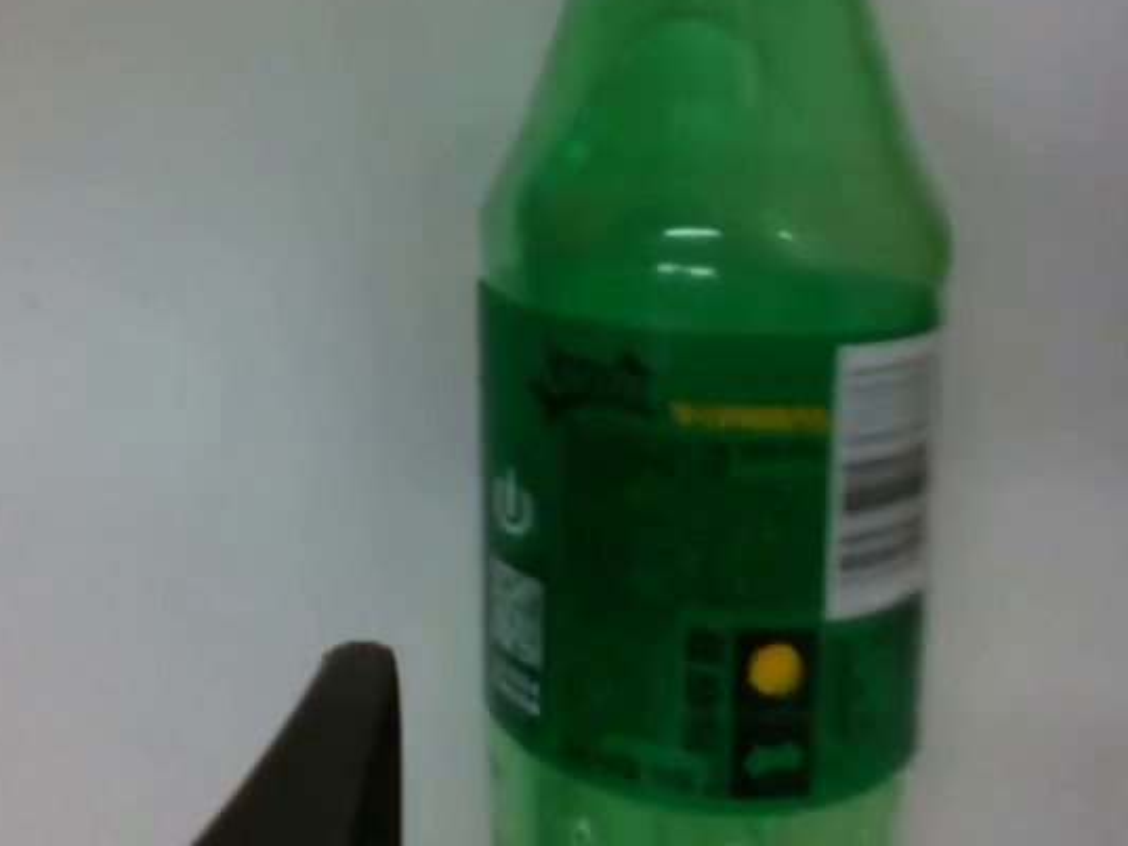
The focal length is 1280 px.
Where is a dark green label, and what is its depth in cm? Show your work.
Pixel: (704, 500)
Edges: (688, 806), (707, 336)
Apparent size = √((707 − 688)² + (806 − 336)²) = 470 px
Real size ≈ 6.0 cm
Distance from the camera = focal length × real size / apparent size = 1280 × 6.0 / 470 = 16.3 cm
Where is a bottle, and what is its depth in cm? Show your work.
Pixel: (719, 238)
Edges: (482, 342), (937, 342)
Apparent size = 937 − 482 = 455 px
Real size ≈ 5.7 cm
Distance from the camera = focal length × real size / apparent size = 1280 × 5.7 / 455 = 16.0 cm
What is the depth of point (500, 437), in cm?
16.8
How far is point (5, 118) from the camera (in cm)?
19.6
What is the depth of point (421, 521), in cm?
21.1
